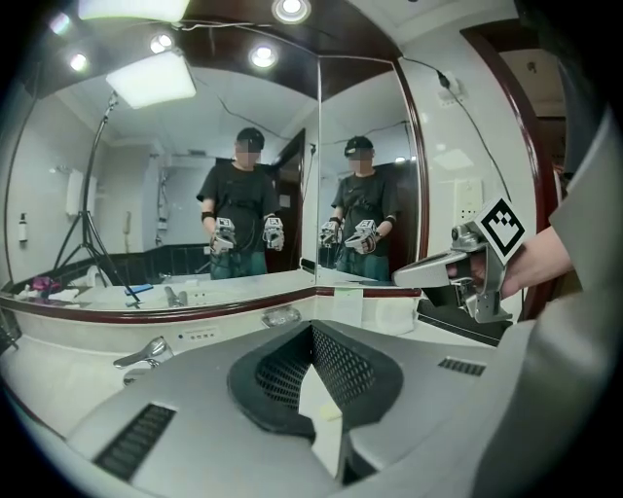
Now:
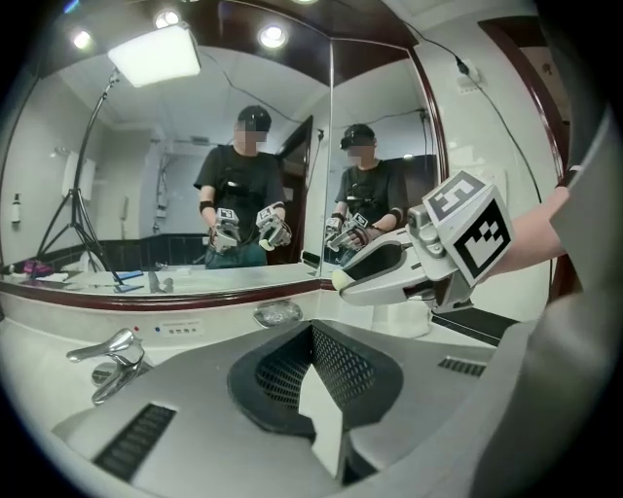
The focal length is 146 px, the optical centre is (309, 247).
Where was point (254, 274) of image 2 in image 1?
[258, 283]
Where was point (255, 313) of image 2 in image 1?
[262, 318]
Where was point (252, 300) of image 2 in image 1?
[260, 307]
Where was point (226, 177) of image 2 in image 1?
[226, 189]
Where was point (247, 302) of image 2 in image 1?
[256, 309]
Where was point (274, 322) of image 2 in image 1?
[278, 324]
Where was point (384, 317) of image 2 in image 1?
[372, 316]
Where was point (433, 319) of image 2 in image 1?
[419, 317]
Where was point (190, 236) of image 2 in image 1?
[192, 247]
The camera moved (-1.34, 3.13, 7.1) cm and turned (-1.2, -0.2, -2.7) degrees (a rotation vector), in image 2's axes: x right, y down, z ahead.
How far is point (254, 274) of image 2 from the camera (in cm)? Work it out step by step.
In image 1: (258, 283)
Lens distortion: small
Without the rotation = (258, 283) rotated by (1.2, 0.2, 2.7) degrees = (257, 277)
Disparity in x = 257 − 254 = 3 px, too small to triangulate
Depth by eye ≈ 79.5 cm
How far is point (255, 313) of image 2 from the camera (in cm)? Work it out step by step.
In image 1: (262, 318)
Lens distortion: too large to triangulate
Depth by eye ≈ 29.9 cm
